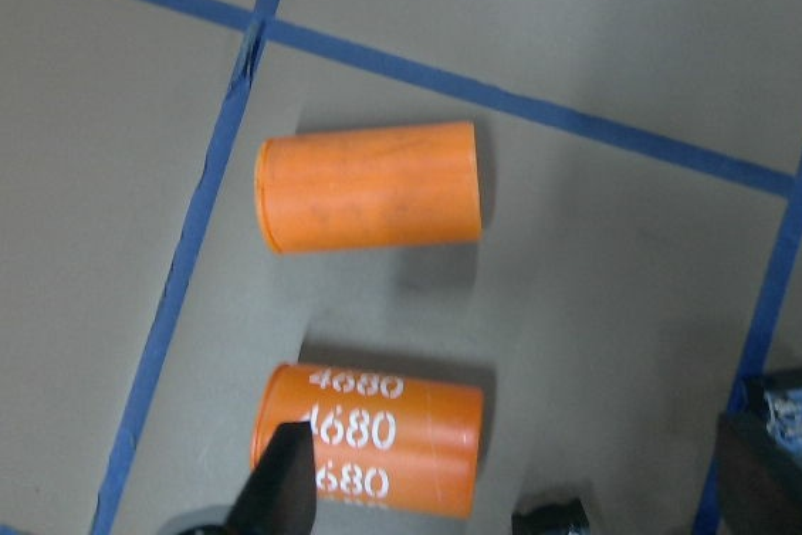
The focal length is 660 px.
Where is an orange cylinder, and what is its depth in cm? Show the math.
Pixel: (395, 436)
Opposite edges: (257, 422), (477, 454)
Size in the image = √((477 − 257)² + (454 − 422)²) = 222 px
Real size ≈ 8.3 cm
Depth = focal length × real size / size in the image = 660 × 8.3 / 222 = 24.7 cm
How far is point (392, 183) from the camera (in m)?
0.246
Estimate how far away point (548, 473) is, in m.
0.259
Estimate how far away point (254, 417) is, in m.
0.263
